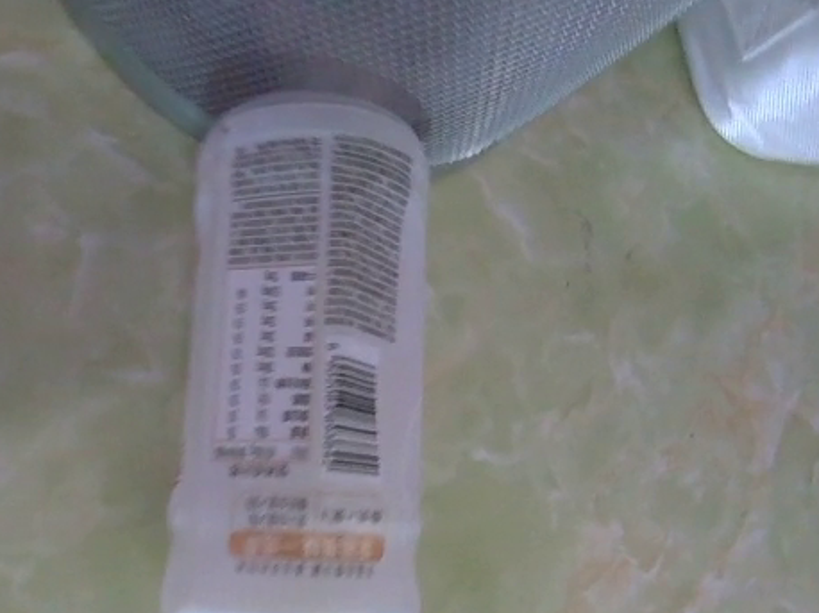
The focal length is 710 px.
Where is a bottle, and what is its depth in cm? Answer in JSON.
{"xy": [292, 601], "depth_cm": 15.4}
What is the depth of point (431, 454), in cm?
25.0
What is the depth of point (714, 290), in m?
0.322
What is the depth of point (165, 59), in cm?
22.6
